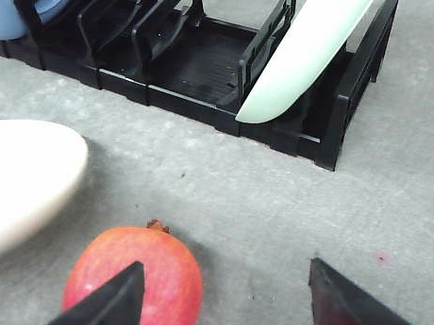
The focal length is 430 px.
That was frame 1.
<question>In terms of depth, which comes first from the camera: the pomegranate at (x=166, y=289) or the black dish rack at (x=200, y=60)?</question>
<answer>the pomegranate</answer>
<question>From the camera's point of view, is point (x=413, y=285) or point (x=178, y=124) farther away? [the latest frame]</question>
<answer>point (x=178, y=124)</answer>
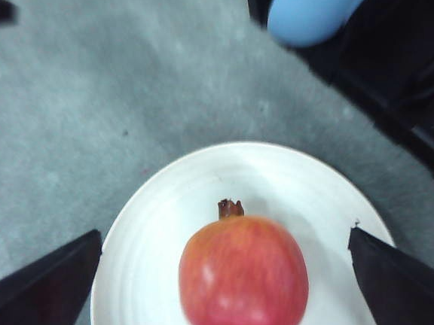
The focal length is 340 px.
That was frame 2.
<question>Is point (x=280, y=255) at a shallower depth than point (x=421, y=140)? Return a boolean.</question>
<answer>true</answer>
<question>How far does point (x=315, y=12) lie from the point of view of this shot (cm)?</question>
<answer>18.8 centimetres</answer>
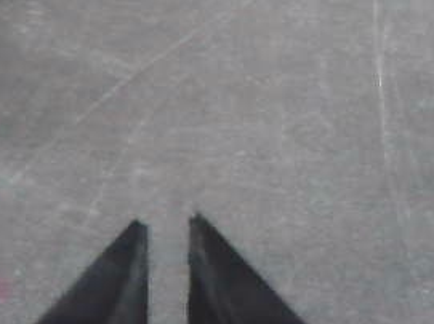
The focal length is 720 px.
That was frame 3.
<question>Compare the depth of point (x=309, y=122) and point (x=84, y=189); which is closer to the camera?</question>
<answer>point (x=84, y=189)</answer>
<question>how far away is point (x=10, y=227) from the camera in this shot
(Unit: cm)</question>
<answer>27.1 centimetres</answer>
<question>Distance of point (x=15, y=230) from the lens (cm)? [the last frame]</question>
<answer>27.0 centimetres</answer>
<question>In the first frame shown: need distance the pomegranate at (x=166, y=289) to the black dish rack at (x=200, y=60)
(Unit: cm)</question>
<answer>25.0 centimetres</answer>
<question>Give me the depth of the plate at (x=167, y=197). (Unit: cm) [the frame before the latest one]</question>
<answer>25.8 centimetres</answer>
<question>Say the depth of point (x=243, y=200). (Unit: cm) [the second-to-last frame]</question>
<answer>26.2 centimetres</answer>
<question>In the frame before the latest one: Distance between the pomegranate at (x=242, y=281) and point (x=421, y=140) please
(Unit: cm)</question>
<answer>15.8 centimetres</answer>
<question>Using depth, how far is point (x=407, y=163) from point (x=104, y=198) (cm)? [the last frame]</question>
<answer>13.8 centimetres</answer>
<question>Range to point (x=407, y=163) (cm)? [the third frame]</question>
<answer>33.5 centimetres</answer>
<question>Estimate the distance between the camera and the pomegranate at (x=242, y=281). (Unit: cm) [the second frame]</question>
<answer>16.8 centimetres</answer>
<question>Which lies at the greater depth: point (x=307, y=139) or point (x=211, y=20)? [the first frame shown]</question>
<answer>point (x=211, y=20)</answer>
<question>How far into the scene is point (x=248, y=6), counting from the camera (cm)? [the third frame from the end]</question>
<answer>46.0 centimetres</answer>
